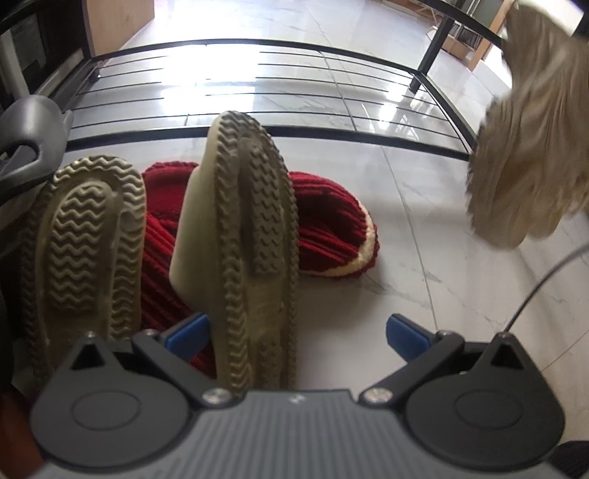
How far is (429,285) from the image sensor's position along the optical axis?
0.298 metres

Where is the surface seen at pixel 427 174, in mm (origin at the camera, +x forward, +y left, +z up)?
(388, -210, 123)

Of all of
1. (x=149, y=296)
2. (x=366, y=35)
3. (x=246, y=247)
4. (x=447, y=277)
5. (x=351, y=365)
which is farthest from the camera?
(x=366, y=35)

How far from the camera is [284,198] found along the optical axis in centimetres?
20.5

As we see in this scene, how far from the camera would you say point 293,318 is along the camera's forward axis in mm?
215

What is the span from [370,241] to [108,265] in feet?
0.773

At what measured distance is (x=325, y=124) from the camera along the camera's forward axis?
388 mm

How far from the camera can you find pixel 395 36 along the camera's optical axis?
79.4 centimetres

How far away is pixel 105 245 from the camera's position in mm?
154

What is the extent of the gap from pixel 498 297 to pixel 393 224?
202mm

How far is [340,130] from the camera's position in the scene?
30.9cm

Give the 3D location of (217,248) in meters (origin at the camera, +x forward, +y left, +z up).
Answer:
(0.141, 0.042, 0.002)

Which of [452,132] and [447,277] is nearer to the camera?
[447,277]

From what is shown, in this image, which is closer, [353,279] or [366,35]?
[353,279]

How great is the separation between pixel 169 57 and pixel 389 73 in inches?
20.40

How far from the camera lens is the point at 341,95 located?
429 mm

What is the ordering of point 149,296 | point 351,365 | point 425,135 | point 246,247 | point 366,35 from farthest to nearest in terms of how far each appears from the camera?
point 366,35, point 425,135, point 351,365, point 149,296, point 246,247

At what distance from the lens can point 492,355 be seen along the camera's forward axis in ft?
0.225

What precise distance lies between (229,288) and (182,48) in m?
0.605

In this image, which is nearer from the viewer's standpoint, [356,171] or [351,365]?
[351,365]

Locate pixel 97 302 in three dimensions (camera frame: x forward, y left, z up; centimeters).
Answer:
(14.8, 13.5, -3.4)

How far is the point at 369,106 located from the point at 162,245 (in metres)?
0.430

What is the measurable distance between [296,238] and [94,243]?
154 mm
